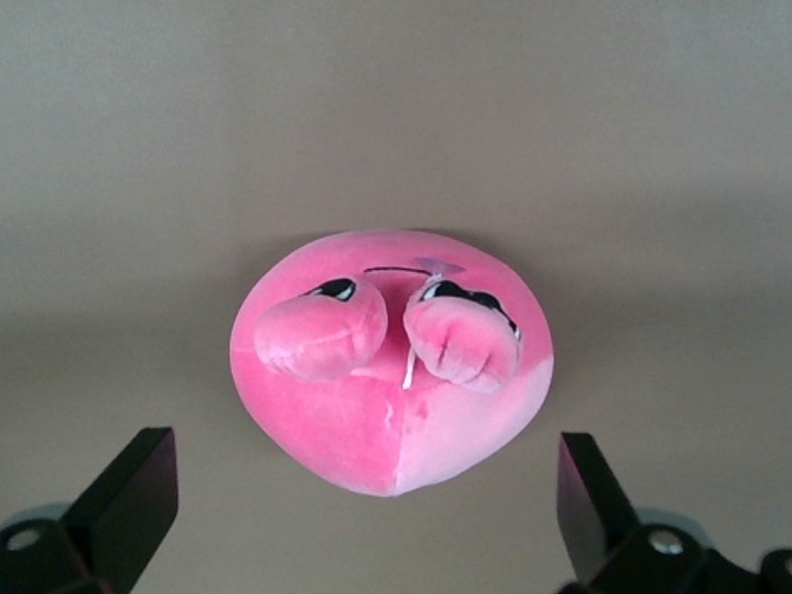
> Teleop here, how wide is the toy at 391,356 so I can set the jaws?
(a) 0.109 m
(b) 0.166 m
(b) 0.166 m
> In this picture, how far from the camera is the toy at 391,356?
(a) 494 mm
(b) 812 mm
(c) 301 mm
(c) 301 mm
